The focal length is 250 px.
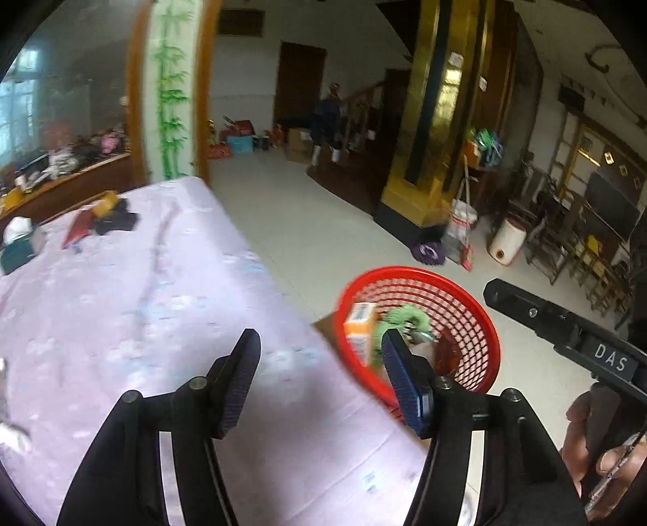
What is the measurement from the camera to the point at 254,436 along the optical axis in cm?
16.8

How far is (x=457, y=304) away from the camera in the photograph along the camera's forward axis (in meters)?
0.314

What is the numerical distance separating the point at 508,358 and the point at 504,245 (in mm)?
1242

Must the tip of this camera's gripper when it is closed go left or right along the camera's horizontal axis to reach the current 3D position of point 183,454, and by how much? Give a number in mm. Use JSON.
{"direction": "left", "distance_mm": 35}

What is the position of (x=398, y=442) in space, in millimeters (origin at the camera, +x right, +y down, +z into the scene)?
(67, 151, 171)

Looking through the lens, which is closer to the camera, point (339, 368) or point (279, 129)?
point (339, 368)

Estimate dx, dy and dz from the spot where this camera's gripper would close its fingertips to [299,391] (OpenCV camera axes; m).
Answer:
(-0.020, 0.075, 0.074)

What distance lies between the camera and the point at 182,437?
48 mm

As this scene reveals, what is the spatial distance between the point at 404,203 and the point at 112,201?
1.877 m

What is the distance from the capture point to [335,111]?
236.8 centimetres

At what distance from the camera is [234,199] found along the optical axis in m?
2.238

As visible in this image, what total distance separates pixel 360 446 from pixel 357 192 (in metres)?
2.468

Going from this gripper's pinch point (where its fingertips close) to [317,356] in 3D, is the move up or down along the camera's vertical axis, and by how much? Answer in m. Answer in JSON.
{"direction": "down", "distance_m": 0.052}

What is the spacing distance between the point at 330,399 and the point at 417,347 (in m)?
0.166

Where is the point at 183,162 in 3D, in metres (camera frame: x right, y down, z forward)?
(-0.583, -0.450, 0.867)

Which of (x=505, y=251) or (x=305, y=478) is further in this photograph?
(x=505, y=251)

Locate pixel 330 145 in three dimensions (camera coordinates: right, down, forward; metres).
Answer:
(0.110, -1.585, 2.902)

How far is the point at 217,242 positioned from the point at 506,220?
247.7cm

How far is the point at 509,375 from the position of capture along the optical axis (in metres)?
1.043

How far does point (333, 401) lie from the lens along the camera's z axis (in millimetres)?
200

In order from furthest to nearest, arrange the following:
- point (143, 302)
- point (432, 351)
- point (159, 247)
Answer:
point (159, 247) > point (432, 351) > point (143, 302)

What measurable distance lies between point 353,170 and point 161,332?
2.807 metres

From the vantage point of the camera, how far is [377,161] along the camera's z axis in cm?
261.0

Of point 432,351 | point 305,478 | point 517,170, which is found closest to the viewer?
point 305,478

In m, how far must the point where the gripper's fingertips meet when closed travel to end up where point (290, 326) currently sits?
0.141

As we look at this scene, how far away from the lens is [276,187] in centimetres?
254.3

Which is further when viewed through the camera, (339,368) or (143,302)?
(143,302)
